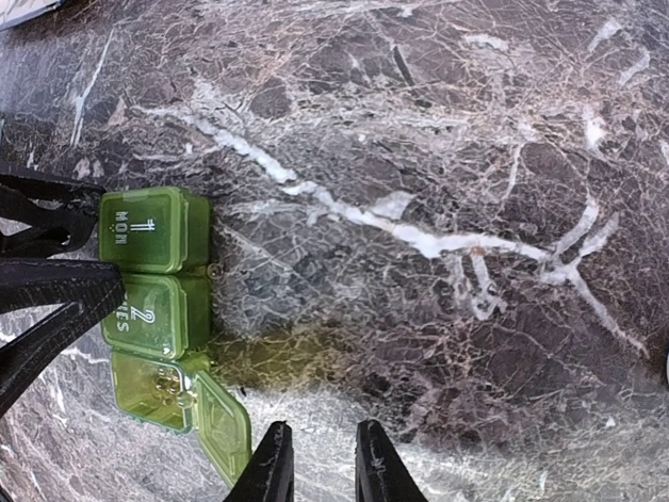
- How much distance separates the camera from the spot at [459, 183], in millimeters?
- Roughly 108 millimeters.
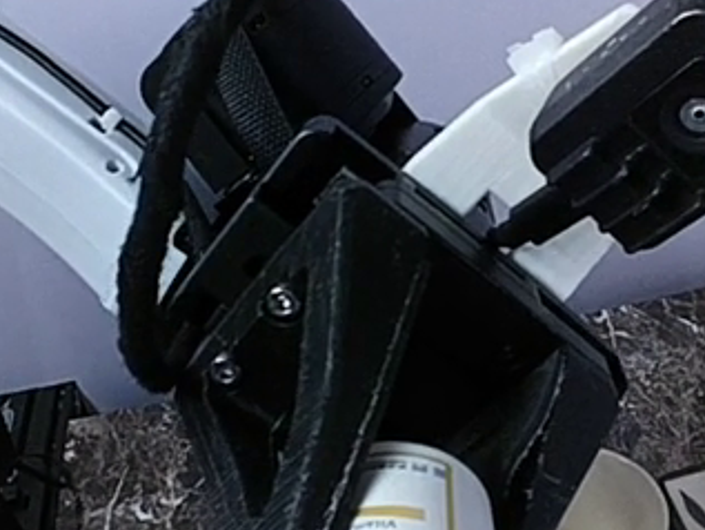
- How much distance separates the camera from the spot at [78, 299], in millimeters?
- Roughly 670 millimeters.
